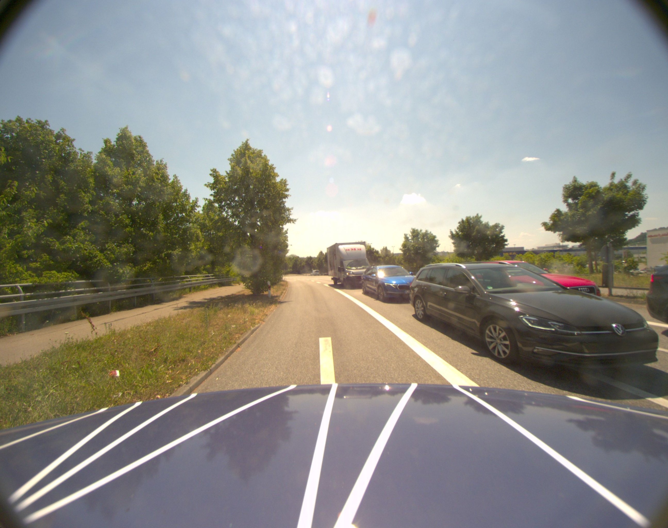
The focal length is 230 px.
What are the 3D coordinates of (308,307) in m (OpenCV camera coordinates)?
(-1.12, 1.71, 9.84)

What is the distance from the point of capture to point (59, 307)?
683cm

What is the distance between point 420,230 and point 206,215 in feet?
117

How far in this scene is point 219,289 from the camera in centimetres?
1909

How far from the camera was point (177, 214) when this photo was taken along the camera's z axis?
509 inches

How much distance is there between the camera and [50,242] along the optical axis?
7.35m

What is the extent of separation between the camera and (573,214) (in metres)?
18.9

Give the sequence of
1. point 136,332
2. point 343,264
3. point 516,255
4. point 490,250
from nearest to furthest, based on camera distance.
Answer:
point 136,332, point 343,264, point 490,250, point 516,255

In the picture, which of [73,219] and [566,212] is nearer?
[73,219]

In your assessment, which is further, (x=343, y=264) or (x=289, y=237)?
(x=289, y=237)

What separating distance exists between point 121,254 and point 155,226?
425 cm

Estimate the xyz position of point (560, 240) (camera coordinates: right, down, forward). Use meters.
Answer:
(20.31, -2.34, 21.15)

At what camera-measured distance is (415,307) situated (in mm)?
6114

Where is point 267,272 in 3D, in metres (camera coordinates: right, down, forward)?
(-3.76, 0.35, 13.10)

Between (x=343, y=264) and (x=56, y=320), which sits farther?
(x=343, y=264)

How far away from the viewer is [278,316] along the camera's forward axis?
8119mm

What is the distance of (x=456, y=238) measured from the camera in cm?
3457

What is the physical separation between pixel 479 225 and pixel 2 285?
135 ft

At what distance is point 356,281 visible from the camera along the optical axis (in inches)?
602

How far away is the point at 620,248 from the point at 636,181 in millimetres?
10103

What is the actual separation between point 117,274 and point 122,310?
1.43 m

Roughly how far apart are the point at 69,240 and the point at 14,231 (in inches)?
51.1

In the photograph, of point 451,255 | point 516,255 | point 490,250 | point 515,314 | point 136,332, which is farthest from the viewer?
point 451,255
